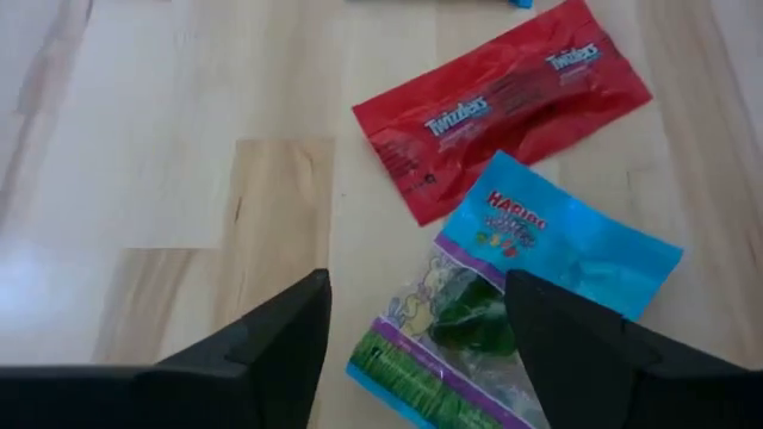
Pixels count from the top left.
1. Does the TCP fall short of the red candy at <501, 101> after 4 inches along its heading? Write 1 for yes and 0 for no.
0
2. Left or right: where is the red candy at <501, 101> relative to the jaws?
right
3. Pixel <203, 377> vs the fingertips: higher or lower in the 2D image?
lower
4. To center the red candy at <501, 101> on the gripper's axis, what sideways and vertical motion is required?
1.4 inches to the right and 1.8 inches up
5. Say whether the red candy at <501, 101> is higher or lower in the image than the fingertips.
higher
